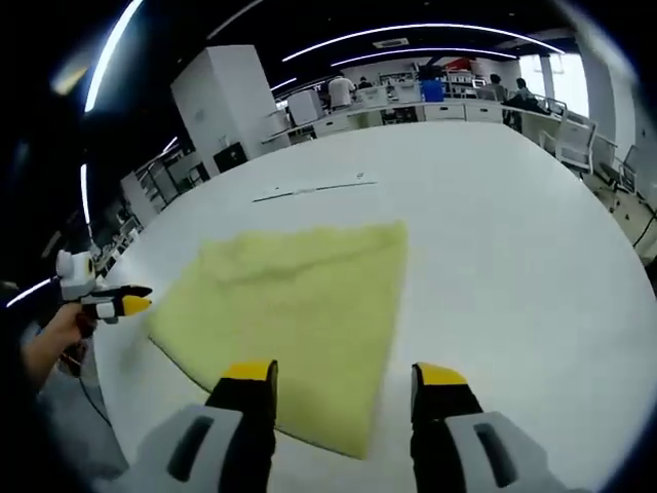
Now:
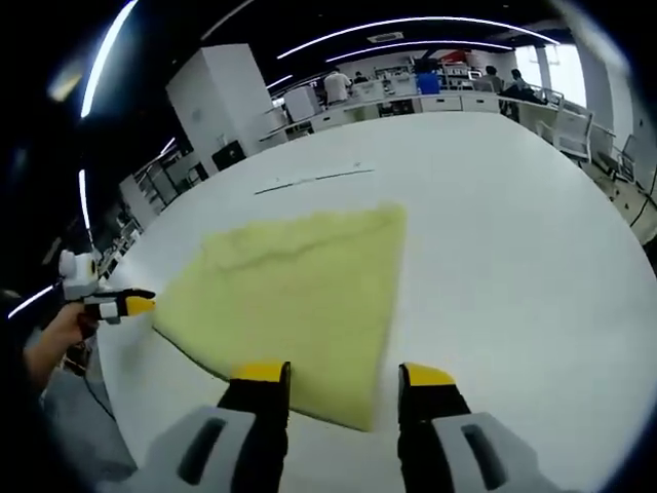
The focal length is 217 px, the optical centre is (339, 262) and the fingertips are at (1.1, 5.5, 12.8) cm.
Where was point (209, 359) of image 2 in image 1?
[204, 376]
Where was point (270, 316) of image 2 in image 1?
[267, 335]
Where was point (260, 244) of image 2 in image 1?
[258, 257]
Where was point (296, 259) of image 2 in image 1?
[294, 277]
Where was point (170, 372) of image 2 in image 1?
[166, 380]
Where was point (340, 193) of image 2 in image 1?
[341, 206]
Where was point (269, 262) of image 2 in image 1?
[267, 277]
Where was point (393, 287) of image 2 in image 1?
[394, 310]
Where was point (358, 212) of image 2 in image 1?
[359, 228]
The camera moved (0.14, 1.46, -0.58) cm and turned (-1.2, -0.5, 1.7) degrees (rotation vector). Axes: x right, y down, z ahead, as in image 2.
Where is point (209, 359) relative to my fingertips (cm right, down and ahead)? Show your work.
Same point in image 1: (204, 376)
Lens distortion: too large to triangulate
Depth by eye ≈ 16.7 cm
Right of the camera ≈ -12.6 cm
Down from the camera ≈ 9.4 cm
Offset = (right, down, depth) − fingertips = (-12.6, 9.4, 16.7) − (1.1, 5.5, 12.8) = (-13.7, 3.9, 3.9) cm
Between the fingers? no
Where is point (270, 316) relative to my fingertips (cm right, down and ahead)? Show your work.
Same point in image 1: (267, 335)
Lens distortion: too large to triangulate
Depth by eye ≈ 18.2 cm
Right of the camera ≈ -6.2 cm
Down from the camera ≈ 4.8 cm
Offset = (right, down, depth) − fingertips = (-6.2, 4.8, 18.2) − (1.1, 5.5, 12.8) = (-7.3, -0.7, 5.4) cm
Between the fingers? no
